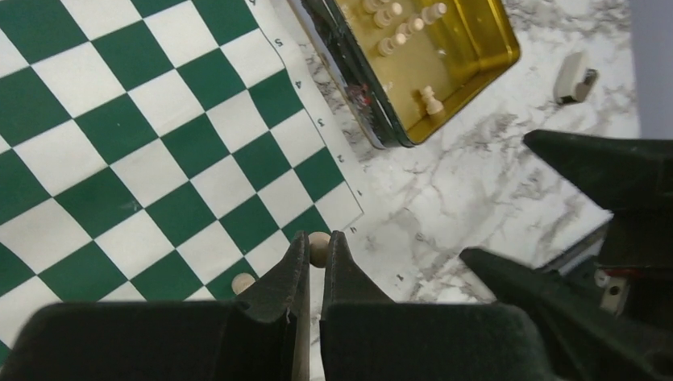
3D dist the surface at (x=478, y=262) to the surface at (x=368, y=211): 173 mm
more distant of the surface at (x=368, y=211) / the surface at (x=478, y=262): the surface at (x=368, y=211)
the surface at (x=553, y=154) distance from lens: 198 mm
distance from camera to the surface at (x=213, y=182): 270 mm
